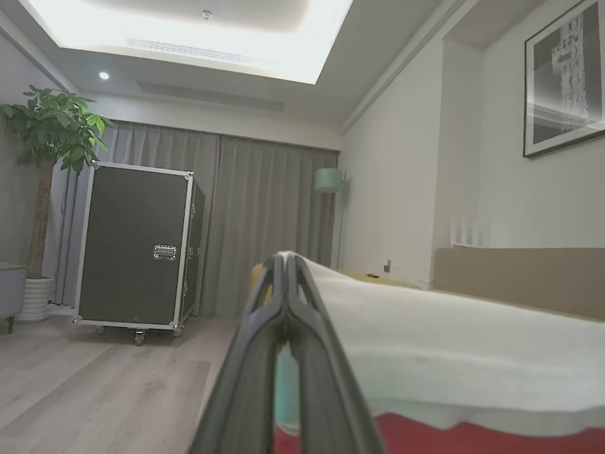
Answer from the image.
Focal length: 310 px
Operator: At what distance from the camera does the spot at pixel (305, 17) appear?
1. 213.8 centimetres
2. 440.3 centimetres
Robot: 1.
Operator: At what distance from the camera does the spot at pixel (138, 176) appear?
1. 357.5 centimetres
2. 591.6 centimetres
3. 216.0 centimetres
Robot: 3.
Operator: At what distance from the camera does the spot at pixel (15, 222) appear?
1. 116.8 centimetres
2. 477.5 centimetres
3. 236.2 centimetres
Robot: 3.
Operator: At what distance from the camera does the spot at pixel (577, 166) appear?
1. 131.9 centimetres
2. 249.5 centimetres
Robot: 1.
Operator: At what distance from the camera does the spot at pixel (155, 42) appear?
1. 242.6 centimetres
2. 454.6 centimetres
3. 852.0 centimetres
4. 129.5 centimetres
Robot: 1.
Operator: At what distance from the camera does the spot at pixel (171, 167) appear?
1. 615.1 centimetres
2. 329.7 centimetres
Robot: 2.
